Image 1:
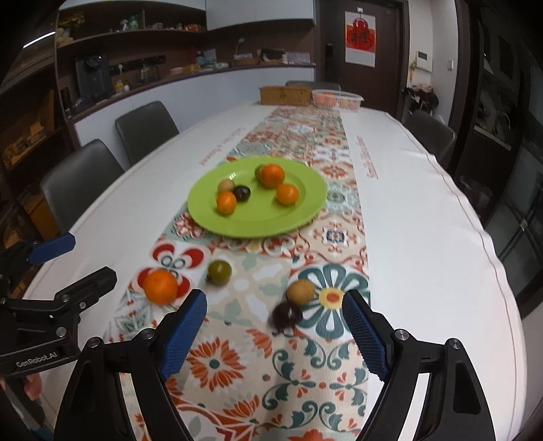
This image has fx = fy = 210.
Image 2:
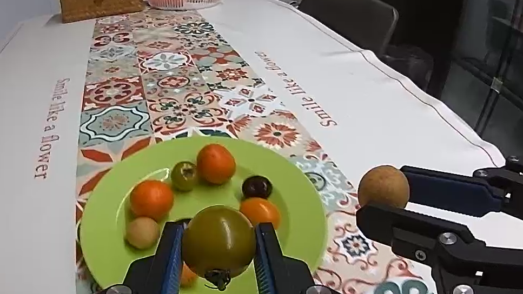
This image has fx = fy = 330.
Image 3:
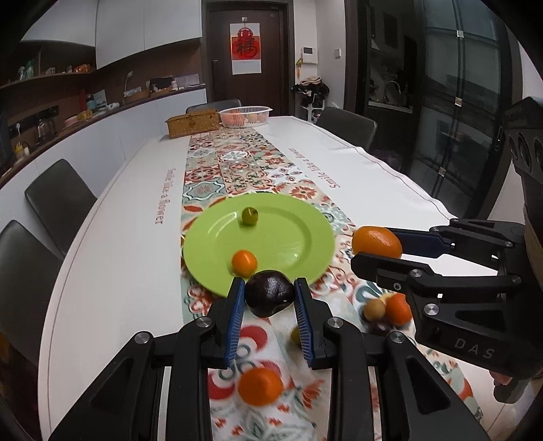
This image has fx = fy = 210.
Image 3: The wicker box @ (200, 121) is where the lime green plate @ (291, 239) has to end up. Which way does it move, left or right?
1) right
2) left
2) left

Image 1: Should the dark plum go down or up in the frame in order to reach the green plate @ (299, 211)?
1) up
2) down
1) up

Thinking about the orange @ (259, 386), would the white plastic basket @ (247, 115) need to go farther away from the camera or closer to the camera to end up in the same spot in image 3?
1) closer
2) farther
1) closer

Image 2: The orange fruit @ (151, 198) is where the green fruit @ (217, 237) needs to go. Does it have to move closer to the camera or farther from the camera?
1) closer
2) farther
2) farther

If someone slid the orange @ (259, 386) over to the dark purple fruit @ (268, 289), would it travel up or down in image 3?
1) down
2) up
2) up

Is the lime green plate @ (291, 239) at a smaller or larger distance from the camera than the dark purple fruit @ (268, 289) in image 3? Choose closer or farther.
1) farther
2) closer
1) farther

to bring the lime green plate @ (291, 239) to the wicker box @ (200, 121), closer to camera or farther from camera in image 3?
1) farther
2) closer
1) farther

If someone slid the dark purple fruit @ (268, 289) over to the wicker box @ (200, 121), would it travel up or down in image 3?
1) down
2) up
2) up

